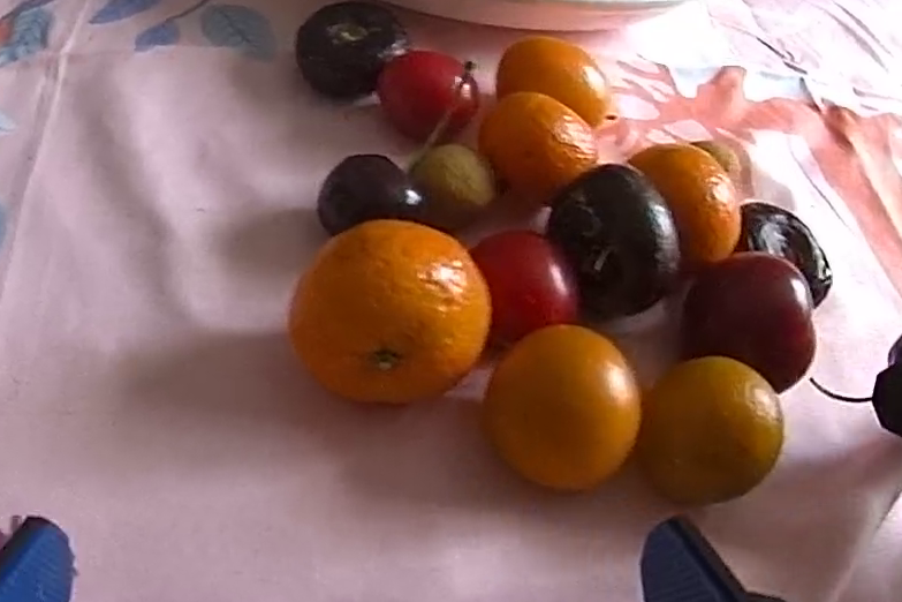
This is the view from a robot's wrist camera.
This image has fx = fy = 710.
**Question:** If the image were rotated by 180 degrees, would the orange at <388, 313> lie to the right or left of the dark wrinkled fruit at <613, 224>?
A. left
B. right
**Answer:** B

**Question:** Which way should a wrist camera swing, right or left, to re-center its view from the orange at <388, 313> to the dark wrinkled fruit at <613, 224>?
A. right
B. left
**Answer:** A

